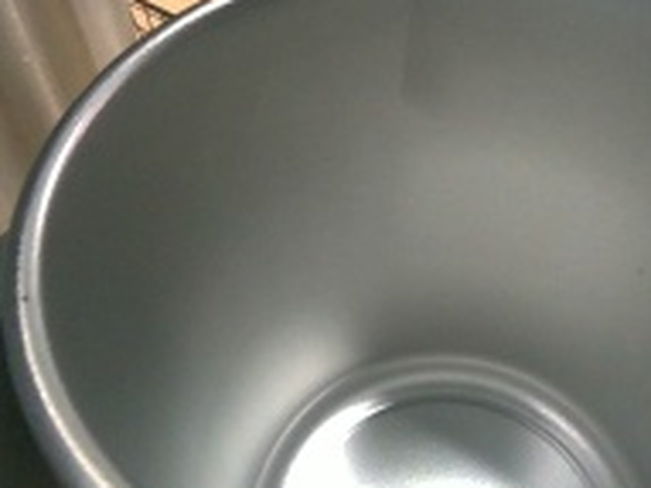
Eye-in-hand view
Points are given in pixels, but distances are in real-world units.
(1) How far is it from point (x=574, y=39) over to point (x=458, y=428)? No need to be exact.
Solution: about 0.07 m
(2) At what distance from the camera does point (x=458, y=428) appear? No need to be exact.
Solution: about 0.13 m
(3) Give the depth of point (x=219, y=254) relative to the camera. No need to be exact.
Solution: about 0.10 m
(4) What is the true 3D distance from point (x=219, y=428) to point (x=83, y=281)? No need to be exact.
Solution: about 0.04 m
